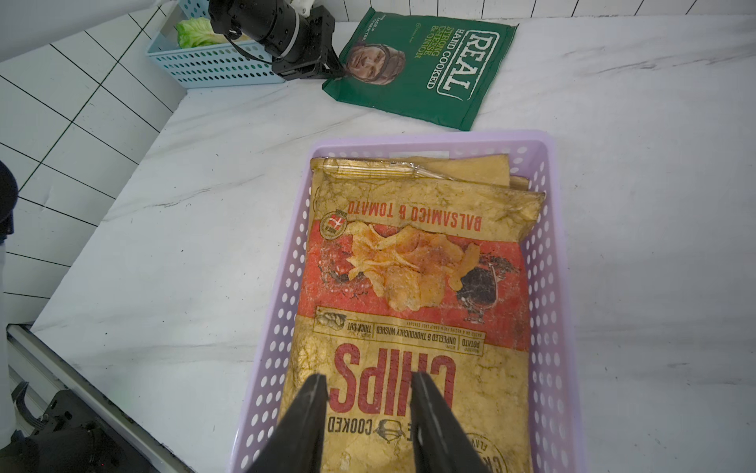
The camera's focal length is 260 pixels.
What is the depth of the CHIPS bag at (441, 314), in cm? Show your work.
Actual size ≈ 21.1 cm
Opposite edges: (298, 307), (529, 319)
Apparent size = √((529 - 298)² + (319 - 307)²) = 231 px
Distance = focal length × actual size / apparent size = 260 × 21.1 / 231 = 23.7 cm
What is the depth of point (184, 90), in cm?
61.2
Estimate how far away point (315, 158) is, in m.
0.308
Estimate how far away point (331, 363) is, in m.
0.239
